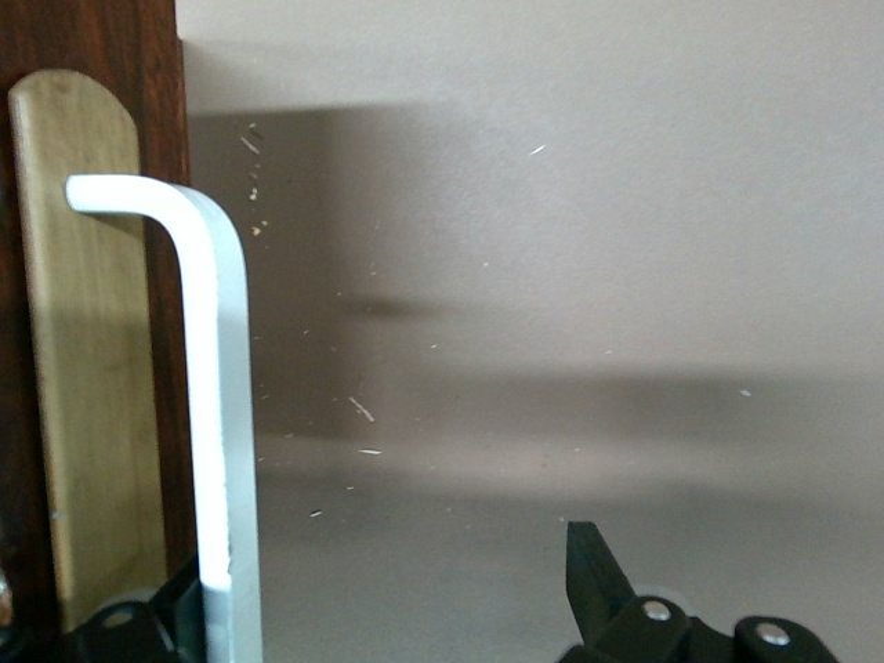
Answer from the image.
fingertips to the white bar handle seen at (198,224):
Left 1.5 inches, up 3.5 inches, back 2.1 inches.
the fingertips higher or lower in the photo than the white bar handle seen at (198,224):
Lower.
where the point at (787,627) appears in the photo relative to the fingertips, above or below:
Below.
